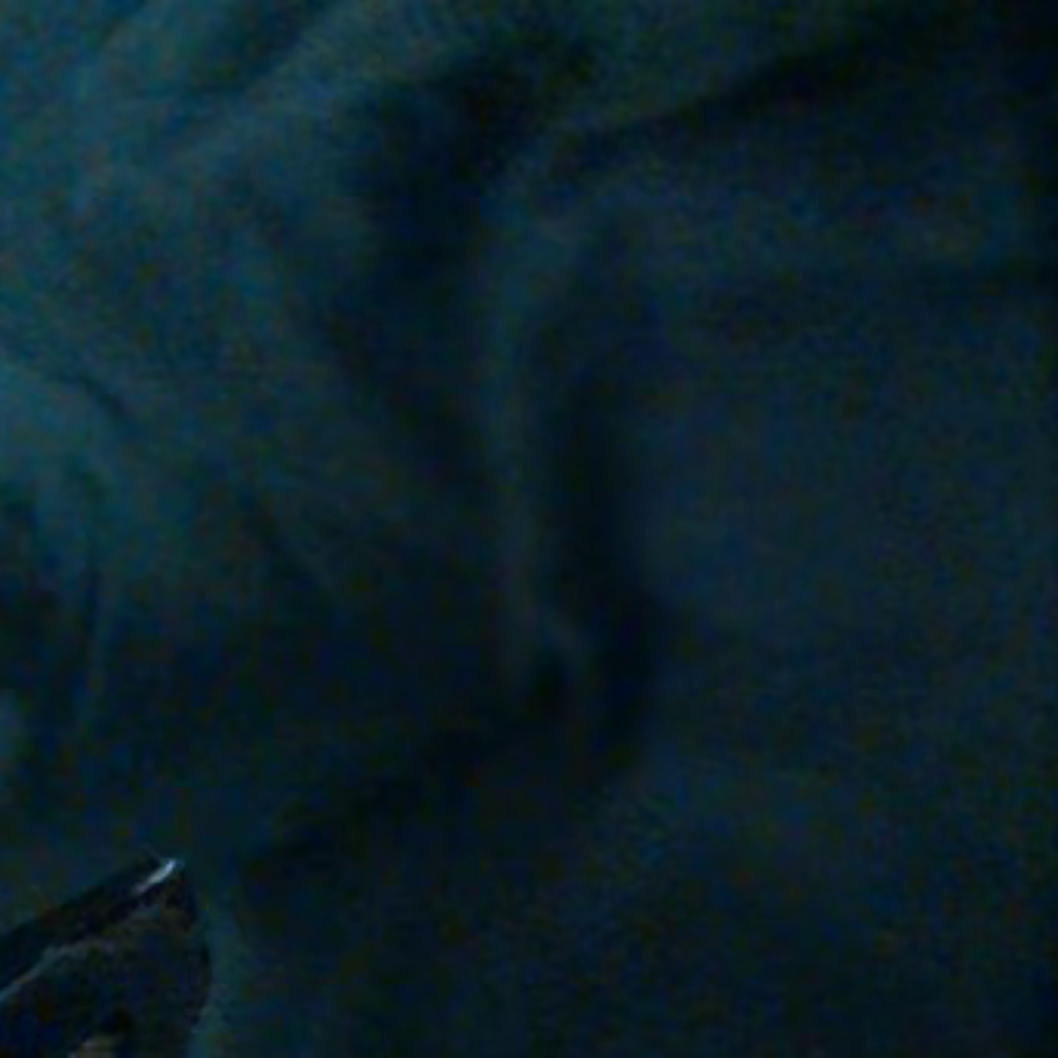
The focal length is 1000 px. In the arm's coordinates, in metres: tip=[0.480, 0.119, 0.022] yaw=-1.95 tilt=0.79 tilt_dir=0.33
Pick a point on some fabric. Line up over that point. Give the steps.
Fabric: at (462, 444)
Where the gripper would land: (802, 871)
Error right in the image ≈ -0.053 m
Error up in the image ≈ 0.058 m
Image right, in the arm's axes = (cos(yaw), sin(yaw)) = (cos(-1.95), sin(-1.95)) = (-0.370, -0.929)
Image up, in the arm's axes = (-sin(yaw), cos(yaw)) = (0.929, -0.370)
Move = error right * image right + error up * image up = -0.053 * (-0.370, -0.929) + 0.058 * (0.929, -0.370) = (0.073, 0.028) m
Goal = tip + move = (0.480, 0.119) + (0.073, 0.028) = (0.553, 0.147) m
Distance to move = sqrt(0.073^2 + 0.028^2) = 0.078 m
Already lined up (within 0.02 m)? 0.078 >= 0.02, so no
